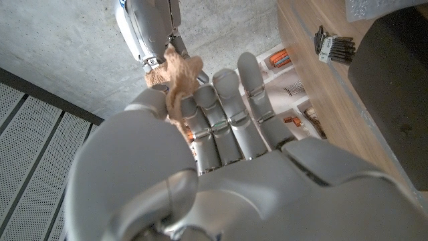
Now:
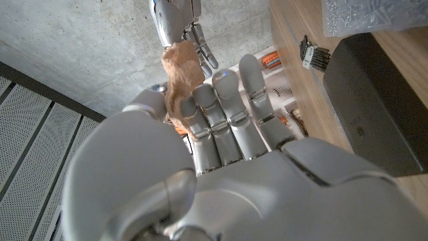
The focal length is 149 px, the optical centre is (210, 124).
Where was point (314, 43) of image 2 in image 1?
[332, 33]
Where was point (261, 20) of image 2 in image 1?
[268, 17]
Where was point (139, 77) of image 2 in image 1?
[145, 84]
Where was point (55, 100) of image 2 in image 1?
[65, 110]
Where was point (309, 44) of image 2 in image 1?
[326, 35]
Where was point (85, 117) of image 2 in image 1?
[94, 125]
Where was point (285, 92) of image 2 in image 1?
[297, 91]
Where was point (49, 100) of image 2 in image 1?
[60, 110]
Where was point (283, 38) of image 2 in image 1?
[293, 33]
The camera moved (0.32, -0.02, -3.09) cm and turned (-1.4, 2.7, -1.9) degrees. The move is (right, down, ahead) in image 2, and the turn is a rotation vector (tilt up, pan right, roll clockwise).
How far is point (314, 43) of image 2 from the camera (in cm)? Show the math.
In image 1: (332, 33)
Lens distortion: small, but non-square pixels can throw off triangulation
Estimated depth ≈ 36.4 cm
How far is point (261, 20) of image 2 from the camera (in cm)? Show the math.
In image 1: (268, 17)
Lens distortion: small, but non-square pixels can throw off triangulation
Estimated depth ≈ 79.0 cm
